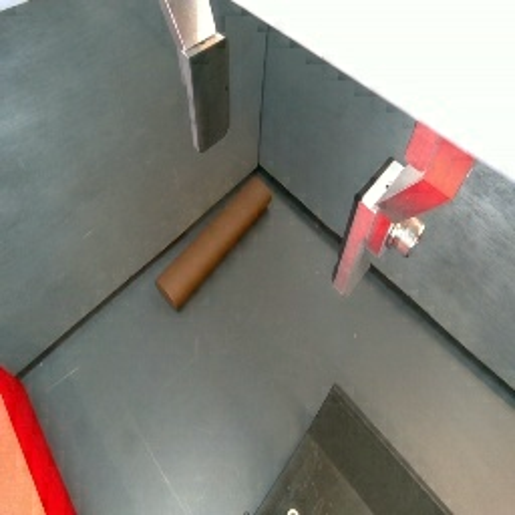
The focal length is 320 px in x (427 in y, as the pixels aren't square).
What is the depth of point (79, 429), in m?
0.269
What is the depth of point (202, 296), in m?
0.330
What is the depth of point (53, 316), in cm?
29.6
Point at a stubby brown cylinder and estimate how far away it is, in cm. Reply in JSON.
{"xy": [190, 268], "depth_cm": 32.2}
